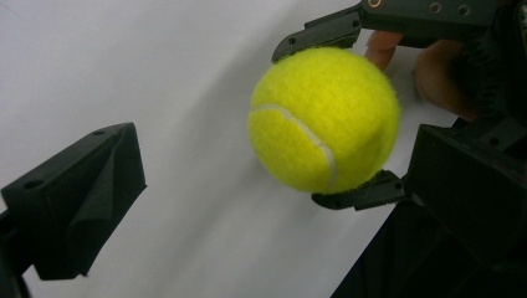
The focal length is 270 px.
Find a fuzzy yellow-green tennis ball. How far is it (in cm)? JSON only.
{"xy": [325, 113], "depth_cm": 9.8}
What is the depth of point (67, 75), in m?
0.171
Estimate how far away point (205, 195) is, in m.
0.187
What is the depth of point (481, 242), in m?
0.066
